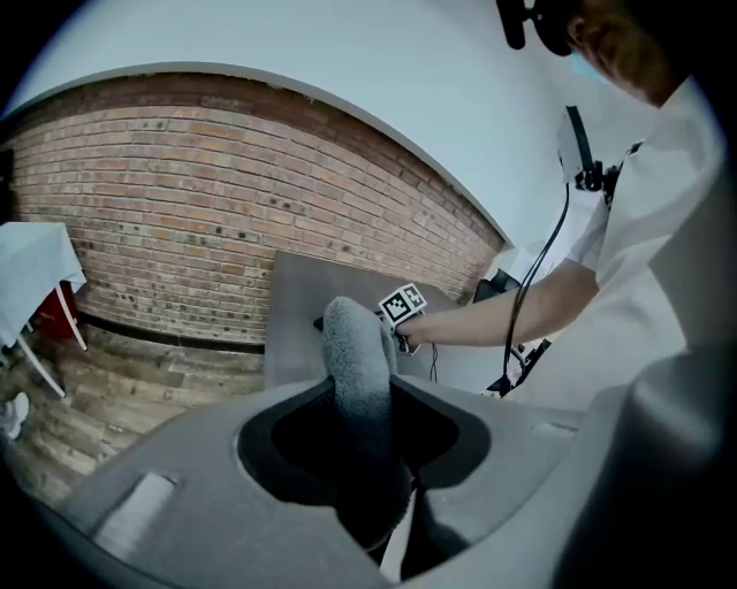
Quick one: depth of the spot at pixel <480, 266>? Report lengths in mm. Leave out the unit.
1545

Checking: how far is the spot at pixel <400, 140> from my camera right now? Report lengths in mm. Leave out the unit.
642

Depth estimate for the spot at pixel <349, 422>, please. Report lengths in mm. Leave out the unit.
88

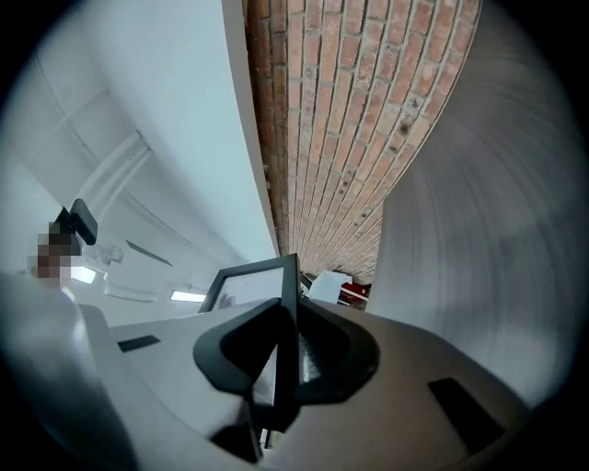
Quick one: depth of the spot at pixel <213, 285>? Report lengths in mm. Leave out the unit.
146

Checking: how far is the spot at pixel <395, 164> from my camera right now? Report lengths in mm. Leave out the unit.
463

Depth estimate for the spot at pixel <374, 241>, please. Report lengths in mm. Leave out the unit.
947

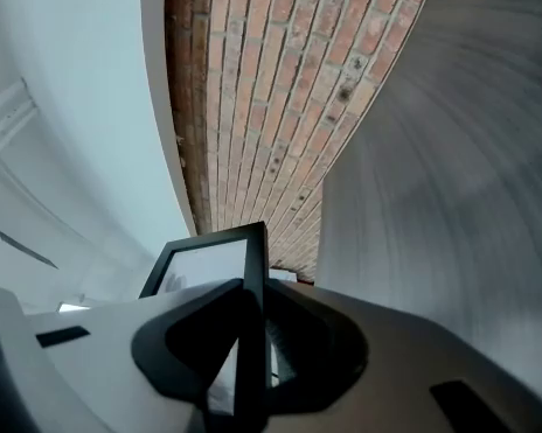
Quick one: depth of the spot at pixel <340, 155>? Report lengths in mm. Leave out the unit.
610

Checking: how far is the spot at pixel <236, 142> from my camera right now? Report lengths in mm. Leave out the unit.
693

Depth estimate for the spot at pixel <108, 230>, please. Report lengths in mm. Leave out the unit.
2157

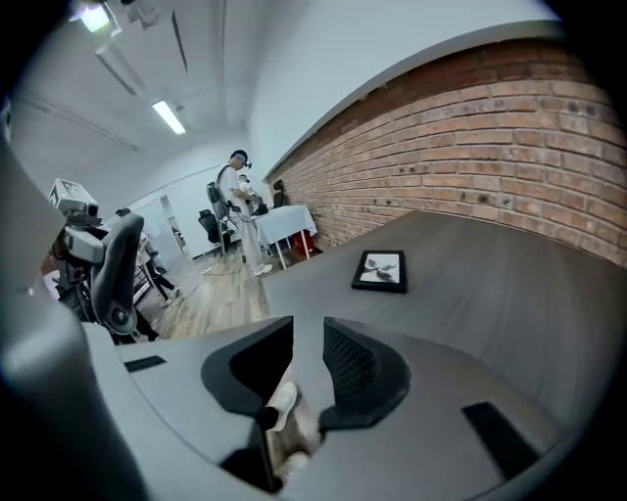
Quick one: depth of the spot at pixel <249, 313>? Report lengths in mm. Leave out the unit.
1394

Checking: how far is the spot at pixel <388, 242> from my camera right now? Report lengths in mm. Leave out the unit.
466

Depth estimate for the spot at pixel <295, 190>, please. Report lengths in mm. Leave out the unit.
2163

